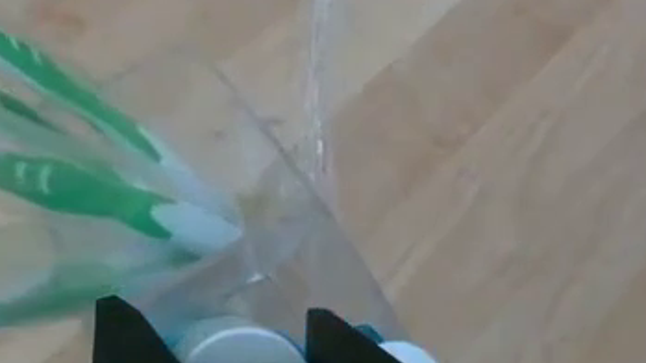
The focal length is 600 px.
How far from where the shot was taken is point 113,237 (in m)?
0.22

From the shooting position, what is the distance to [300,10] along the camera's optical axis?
27.7cm

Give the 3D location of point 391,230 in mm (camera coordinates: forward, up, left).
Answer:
(253, -21, -27)

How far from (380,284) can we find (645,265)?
120mm

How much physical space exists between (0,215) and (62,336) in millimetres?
53

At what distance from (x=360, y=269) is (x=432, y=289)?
0.03 metres

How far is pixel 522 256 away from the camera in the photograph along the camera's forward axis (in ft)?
0.86

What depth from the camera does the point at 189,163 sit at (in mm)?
241

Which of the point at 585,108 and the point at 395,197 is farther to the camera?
the point at 585,108

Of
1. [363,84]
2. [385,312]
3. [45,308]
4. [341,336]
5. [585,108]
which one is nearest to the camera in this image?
[341,336]

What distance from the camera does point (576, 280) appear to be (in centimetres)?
26.5

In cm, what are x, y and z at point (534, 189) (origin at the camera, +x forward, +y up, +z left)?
(27.5, -0.4, -9.1)

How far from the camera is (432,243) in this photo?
0.26 meters

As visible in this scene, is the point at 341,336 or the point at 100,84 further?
the point at 100,84

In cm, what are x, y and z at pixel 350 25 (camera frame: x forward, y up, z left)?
(28.1, 7.0, -1.2)

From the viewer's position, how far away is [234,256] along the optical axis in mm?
233

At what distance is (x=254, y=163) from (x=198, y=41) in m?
0.06

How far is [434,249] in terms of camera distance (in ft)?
0.83

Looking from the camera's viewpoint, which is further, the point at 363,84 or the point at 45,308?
the point at 363,84

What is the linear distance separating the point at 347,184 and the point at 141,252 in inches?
3.50

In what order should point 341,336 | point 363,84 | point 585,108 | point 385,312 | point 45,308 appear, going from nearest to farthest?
point 341,336 < point 45,308 < point 385,312 < point 363,84 < point 585,108

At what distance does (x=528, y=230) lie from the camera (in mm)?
268

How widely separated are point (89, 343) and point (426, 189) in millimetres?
150
